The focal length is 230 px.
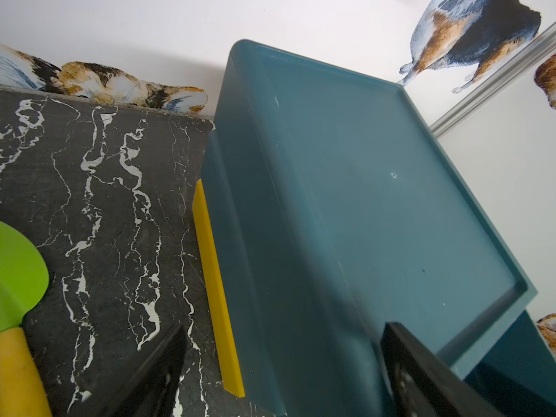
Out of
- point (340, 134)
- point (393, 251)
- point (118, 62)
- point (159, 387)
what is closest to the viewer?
point (159, 387)

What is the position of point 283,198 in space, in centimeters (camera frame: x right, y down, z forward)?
(0.3, -0.5, 11.9)

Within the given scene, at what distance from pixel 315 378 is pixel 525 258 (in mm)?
715

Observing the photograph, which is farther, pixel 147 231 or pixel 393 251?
pixel 147 231

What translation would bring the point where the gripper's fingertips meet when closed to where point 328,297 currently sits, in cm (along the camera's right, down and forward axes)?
(1.9, -1.3, 0.4)

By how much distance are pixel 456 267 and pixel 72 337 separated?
321mm

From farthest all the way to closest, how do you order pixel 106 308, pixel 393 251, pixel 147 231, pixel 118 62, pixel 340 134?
pixel 118 62 > pixel 147 231 > pixel 106 308 > pixel 340 134 > pixel 393 251

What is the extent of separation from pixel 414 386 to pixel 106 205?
32.7cm

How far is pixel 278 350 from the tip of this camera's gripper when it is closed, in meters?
0.050

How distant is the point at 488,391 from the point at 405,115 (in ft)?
0.782

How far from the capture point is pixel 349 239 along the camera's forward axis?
11.8 cm

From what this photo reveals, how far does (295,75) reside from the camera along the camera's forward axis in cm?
15.8

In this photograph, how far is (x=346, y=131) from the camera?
6.22 inches

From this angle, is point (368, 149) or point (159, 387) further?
point (368, 149)

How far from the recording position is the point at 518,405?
0.183m

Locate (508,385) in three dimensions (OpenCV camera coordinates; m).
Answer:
(0.188, 0.135, 0.187)

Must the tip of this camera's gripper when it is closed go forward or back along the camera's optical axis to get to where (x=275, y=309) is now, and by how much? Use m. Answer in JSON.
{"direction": "forward", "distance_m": 0.040}

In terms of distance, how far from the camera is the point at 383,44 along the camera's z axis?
41.4 centimetres

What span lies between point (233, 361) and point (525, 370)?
0.231 m

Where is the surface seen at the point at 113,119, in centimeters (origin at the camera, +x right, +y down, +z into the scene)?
(-23.1, -11.8, 33.3)

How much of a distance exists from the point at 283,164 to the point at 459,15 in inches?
20.96

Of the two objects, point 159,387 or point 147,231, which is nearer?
point 159,387

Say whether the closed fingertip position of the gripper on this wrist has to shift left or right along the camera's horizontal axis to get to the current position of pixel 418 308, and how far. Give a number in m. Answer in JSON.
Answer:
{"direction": "right", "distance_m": 0.067}

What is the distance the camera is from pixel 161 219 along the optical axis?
0.302 metres

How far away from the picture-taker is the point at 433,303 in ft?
0.398

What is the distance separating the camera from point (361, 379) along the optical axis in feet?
0.295

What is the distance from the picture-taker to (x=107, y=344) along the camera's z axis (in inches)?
9.10
